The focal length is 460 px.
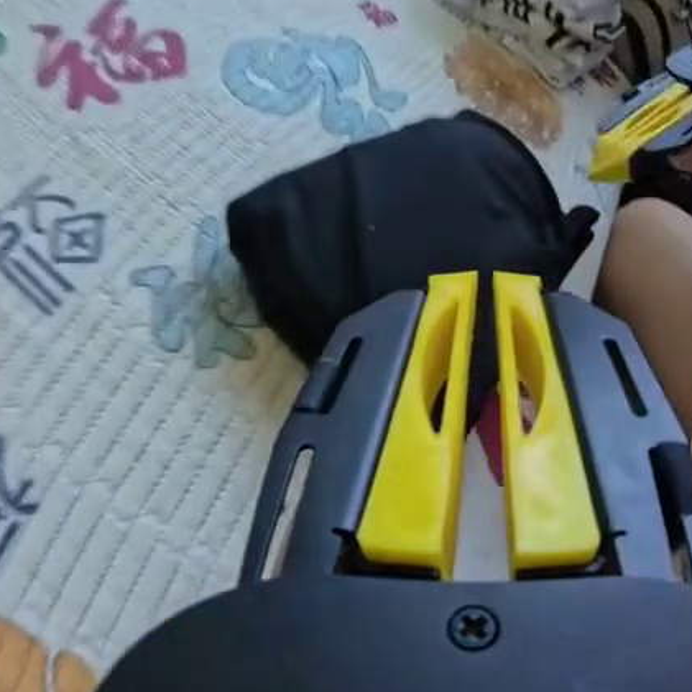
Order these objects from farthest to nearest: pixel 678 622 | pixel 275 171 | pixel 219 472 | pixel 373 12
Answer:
1. pixel 373 12
2. pixel 275 171
3. pixel 219 472
4. pixel 678 622

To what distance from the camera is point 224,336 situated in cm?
23.4

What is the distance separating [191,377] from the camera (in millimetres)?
222

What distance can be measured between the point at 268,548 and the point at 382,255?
179 mm

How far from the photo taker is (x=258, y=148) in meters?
0.279

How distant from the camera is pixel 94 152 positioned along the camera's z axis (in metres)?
0.237

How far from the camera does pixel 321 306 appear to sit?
22.6 cm

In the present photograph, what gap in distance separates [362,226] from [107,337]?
0.445 feet

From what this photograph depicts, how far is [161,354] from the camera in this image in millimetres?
220

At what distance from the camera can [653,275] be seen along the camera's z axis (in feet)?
1.191

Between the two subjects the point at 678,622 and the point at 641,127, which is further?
the point at 641,127

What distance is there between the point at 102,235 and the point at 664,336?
43.0 cm

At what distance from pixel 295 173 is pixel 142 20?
20.1 centimetres

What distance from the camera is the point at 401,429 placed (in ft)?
0.272

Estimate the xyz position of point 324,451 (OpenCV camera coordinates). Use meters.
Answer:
(-0.004, 0.018, 0.082)

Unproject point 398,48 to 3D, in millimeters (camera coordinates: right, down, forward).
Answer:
(36, -277, 378)

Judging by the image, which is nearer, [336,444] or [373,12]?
[336,444]

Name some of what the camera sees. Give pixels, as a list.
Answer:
- black t-shirt (398,240)
